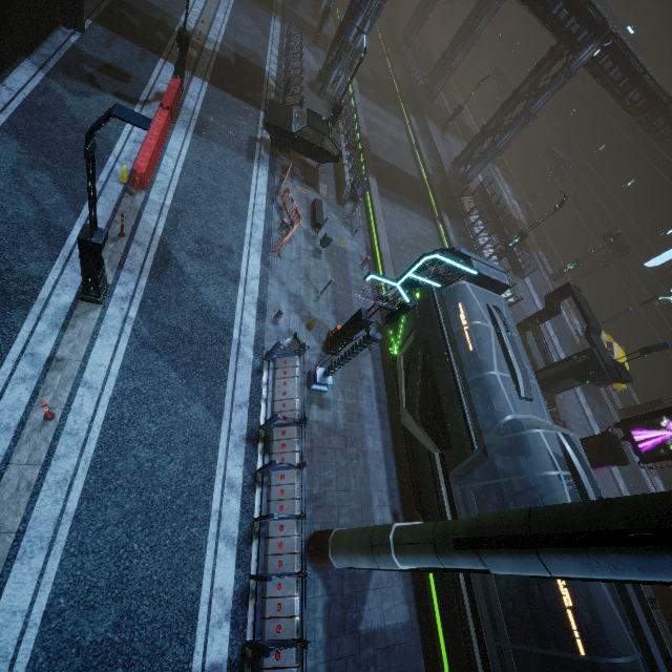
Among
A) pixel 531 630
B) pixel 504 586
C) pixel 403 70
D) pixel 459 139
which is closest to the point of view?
pixel 531 630

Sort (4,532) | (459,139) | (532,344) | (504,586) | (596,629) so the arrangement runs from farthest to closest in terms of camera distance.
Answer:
(459,139)
(532,344)
(504,586)
(596,629)
(4,532)

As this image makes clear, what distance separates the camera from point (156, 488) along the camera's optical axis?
8039 mm

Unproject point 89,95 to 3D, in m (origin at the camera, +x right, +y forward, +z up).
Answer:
(-9.53, 13.00, 9.32)

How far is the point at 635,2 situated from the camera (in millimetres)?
47406

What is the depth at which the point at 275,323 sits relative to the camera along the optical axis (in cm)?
1213

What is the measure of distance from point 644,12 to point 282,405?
71825 mm

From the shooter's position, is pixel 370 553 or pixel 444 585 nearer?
pixel 370 553

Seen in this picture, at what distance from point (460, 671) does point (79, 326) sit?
13.2m

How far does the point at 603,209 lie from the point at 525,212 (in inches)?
255

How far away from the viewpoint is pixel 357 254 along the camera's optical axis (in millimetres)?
16672

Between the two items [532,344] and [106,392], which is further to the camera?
[532,344]

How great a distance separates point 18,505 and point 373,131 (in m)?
31.1

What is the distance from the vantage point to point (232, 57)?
65.8ft

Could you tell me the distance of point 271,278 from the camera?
13078 millimetres

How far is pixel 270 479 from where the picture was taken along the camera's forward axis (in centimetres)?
914

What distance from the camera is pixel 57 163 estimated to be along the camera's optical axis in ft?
35.7

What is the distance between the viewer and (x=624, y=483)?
1877 cm

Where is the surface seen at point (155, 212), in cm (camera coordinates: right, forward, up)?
(-637, 1188, 436)

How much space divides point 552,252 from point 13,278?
3899 cm

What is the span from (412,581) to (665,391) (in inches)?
1045

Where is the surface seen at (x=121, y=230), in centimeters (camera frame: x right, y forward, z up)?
(-677, 1059, 333)

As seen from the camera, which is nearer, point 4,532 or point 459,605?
point 4,532
